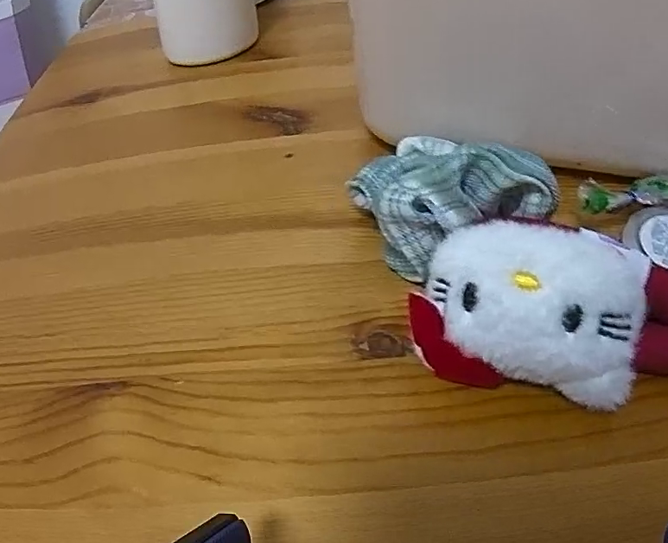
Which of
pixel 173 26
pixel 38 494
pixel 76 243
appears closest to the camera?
pixel 38 494

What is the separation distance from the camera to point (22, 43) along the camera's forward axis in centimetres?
57.9

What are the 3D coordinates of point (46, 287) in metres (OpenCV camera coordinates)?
(-0.125, 0.003, 0.259)

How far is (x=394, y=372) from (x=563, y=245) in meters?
0.069

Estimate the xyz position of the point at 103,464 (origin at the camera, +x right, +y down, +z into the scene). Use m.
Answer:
(-0.077, 0.059, 0.193)

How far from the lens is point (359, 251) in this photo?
0.819 ft

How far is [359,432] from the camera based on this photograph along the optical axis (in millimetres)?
191

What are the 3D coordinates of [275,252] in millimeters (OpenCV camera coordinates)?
(-23, -8, 255)

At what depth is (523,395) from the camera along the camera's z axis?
193mm

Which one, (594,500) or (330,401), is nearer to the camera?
(594,500)

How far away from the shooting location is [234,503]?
0.179 metres

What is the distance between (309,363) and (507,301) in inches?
2.87

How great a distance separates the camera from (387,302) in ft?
0.751

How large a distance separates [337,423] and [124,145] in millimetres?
214

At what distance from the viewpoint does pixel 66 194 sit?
308mm

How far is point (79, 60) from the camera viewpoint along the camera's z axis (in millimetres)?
438

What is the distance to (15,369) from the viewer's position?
0.228 meters

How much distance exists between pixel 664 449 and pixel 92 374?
0.641 feet

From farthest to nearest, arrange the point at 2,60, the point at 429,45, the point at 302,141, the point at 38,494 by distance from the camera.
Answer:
the point at 2,60 > the point at 302,141 > the point at 429,45 > the point at 38,494

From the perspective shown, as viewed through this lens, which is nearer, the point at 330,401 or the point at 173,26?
the point at 330,401

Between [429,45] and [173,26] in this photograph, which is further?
[173,26]

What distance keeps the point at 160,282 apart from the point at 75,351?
4.3 centimetres

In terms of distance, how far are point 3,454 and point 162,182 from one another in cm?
14.8
